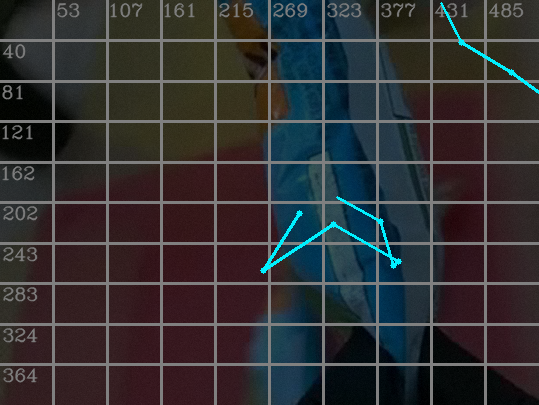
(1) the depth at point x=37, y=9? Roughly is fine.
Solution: around 56 centimetres
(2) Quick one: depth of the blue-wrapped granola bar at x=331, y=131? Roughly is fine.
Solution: around 10 centimetres
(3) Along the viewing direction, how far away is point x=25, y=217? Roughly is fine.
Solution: around 45 centimetres
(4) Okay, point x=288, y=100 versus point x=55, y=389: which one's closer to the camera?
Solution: point x=288, y=100
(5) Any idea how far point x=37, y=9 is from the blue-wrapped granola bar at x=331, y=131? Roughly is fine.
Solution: around 54 centimetres
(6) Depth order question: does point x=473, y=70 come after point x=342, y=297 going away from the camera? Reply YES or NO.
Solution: YES
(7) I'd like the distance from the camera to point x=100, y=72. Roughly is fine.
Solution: around 36 centimetres
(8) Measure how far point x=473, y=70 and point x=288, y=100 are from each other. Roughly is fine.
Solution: around 22 centimetres
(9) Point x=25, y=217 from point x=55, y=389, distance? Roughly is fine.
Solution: around 19 centimetres
